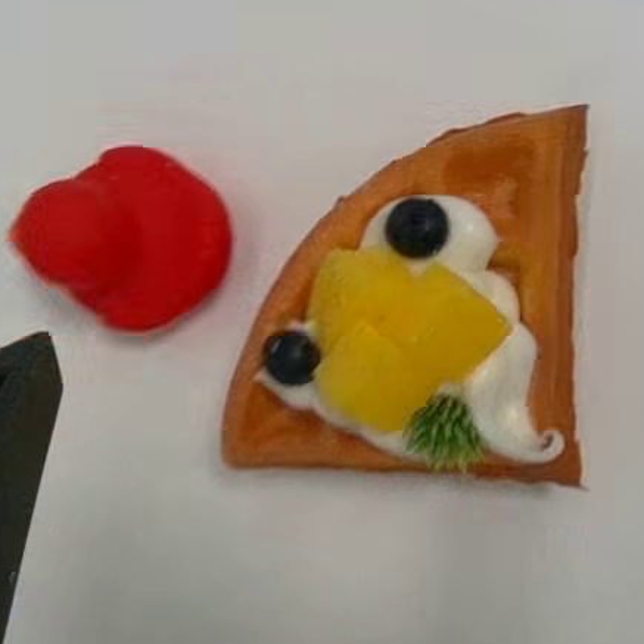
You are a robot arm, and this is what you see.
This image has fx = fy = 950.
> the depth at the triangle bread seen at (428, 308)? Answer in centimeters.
Roughly 18.8 cm.
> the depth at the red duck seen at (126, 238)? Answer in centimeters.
Roughly 22.6 cm.
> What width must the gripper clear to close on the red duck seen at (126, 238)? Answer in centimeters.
It's about 4.6 cm across.
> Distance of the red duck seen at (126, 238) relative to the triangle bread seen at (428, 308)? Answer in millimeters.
That's roughly 81 mm.
